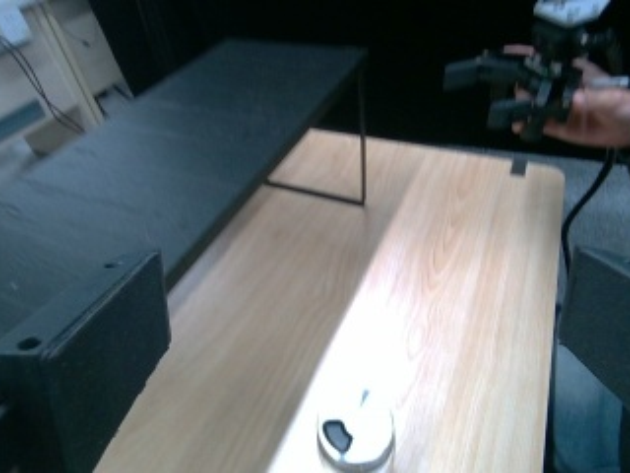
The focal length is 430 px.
(1) Verify: pixel 4,54 has smaller depth from the camera than pixel 300,62. (Y/N)
Solution: N
(2) Tell me the distance between pixel 300,62 and pixel 479,211. Measure in inches. Just the number.
Solution: 14.4
(3) Work out how far pixel 262,393 is from the camera's viewpoint. Measure in inches. Just the number.
Solution: 20.4
(4) Which of pixel 52,336 and pixel 408,168 is at the greater distance from the camera?
Solution: pixel 408,168
(5) please estimate depth for pixel 595,261
Measure in inches. Just the number.
Solution: 3.4
(6) Camera distance of pixel 479,211? Measure in inches. Just the number.
Solution: 27.2
